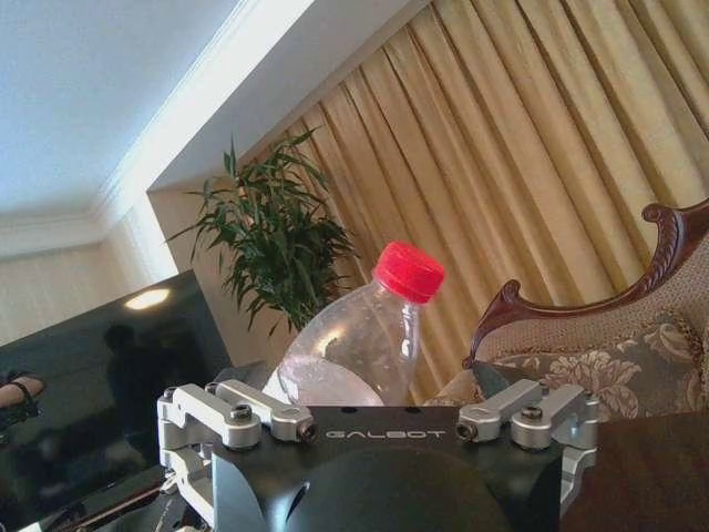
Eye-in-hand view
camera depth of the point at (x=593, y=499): 42 centimeters.
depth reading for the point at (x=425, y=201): 251 centimeters.
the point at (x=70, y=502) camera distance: 219 centimeters.
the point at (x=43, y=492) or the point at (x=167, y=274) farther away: The point at (x=167, y=274).
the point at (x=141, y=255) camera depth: 298 centimeters.
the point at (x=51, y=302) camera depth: 298 centimeters.
